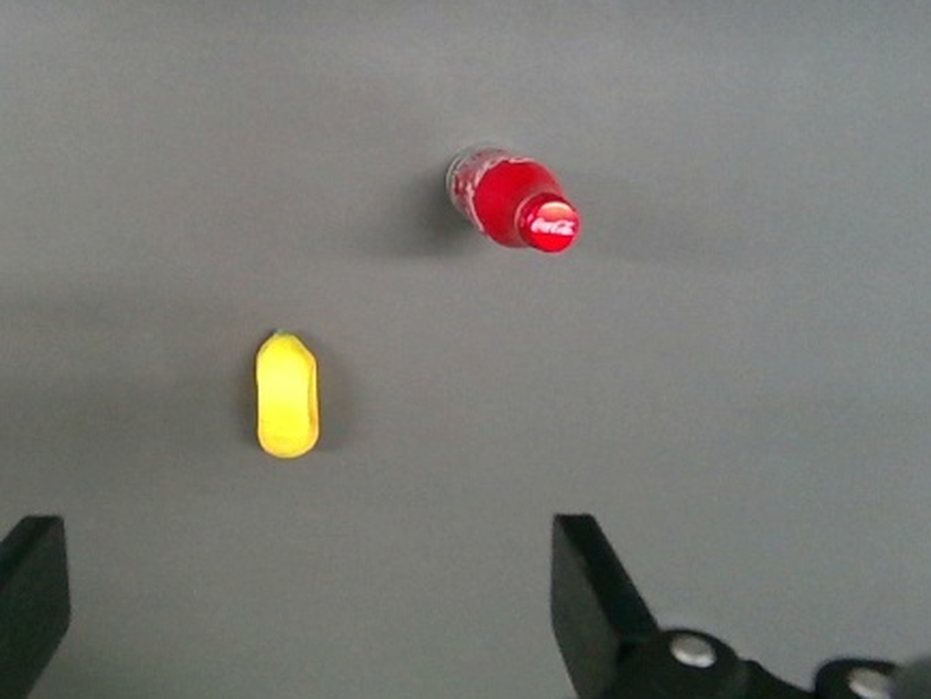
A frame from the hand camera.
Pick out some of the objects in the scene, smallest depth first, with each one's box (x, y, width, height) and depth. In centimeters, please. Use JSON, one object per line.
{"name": "red coca-cola bottle", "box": [448, 147, 133, 105], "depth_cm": 46.8}
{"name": "yellow block", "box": [256, 331, 64, 129], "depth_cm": 57.9}

